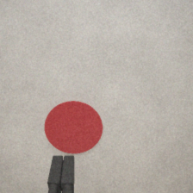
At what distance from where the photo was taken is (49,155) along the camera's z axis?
0.25 metres

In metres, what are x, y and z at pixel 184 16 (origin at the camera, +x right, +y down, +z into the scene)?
(0.135, -0.126, 0.204)

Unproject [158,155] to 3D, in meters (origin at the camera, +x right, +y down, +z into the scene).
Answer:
(0.117, 0.106, 0.270)

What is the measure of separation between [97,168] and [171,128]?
5.79 inches

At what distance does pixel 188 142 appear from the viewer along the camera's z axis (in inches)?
10.65

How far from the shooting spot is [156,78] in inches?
8.97

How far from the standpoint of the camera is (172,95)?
238 mm

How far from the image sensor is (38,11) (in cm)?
18.5

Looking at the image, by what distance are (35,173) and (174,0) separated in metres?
0.37

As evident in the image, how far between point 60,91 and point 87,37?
3.25 inches

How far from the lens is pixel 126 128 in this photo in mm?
246

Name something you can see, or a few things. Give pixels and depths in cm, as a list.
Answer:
- coaster (73,127): 23.2 cm

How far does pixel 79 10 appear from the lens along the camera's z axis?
191 millimetres

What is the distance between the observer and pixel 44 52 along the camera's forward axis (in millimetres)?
202
